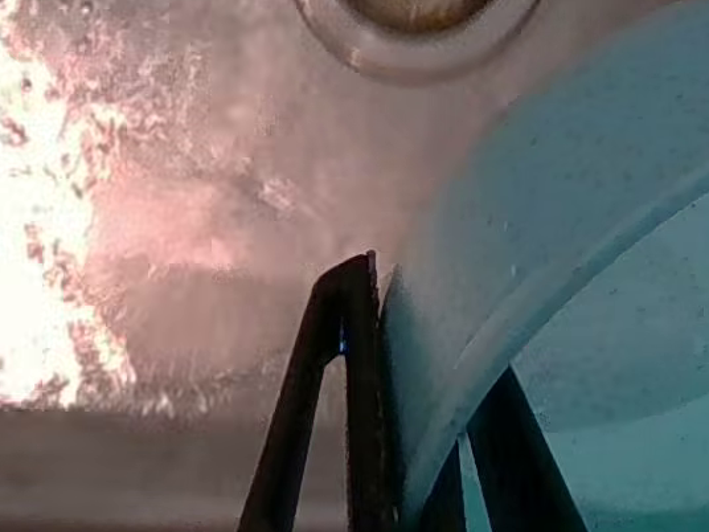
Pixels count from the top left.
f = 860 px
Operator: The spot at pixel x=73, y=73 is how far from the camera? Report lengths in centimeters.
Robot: 31.7 cm
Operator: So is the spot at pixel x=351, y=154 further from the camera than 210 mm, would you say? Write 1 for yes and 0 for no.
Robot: 1
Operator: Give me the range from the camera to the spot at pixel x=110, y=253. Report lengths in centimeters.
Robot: 33.1 cm
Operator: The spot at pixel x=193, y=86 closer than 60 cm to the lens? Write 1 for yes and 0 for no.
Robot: 1
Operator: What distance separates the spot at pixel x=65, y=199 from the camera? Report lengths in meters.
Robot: 0.324 m
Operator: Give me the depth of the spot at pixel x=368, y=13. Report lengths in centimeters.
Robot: 33.6 cm
